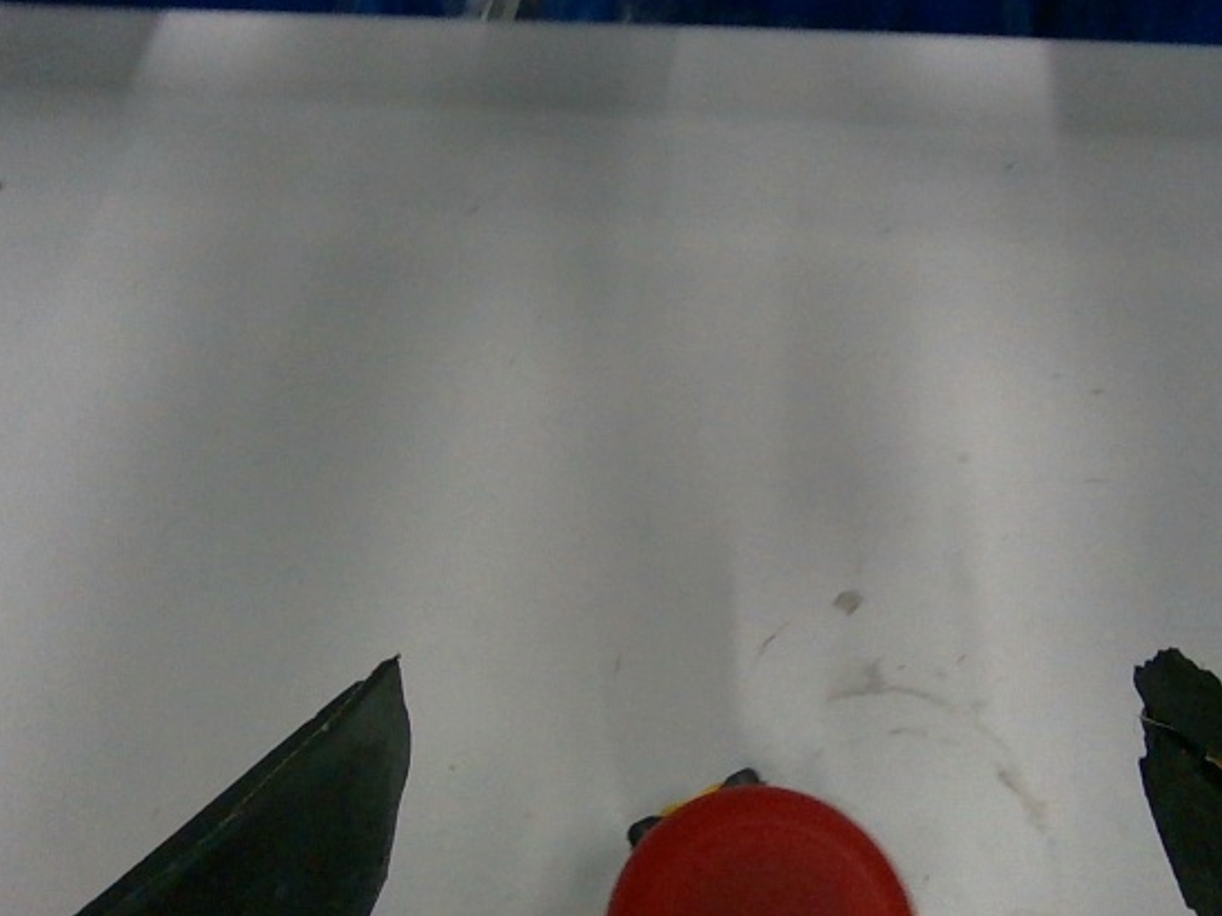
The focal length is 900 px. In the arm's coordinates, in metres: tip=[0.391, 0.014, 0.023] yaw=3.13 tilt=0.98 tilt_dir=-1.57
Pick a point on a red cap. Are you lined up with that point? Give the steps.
Red cap: pixel (764, 910)
Going straight down, the gripper lands at: (751, 805)
Gap right in the picture ≈ -0.001 m
Gap up in the picture ≈ -0.020 m
Picture right, in the arm's axes = (cos(yaw), sin(yaw)) = (cos(3.13), sin(3.13)) = (-1.000, 0.012)
Picture up, in the arm's axes = (-sin(yaw), cos(yaw)) = (-0.012, -1.000)
Move = gap right * picture right + gap up * picture up = -0.001 * (-1.000, 0.012) + (-0.020) * (-0.012, -1.000) = (0.001, 0.020) m
New position = tip + move = (0.391, 0.014) + (0.001, 0.020) = (0.392, 0.034) m
Distance to move = sqrt(0.001^2 + 0.020^2) = 0.02002 m
Lined up (within 0.02 m)? 0.02002 >= 0.02, so no
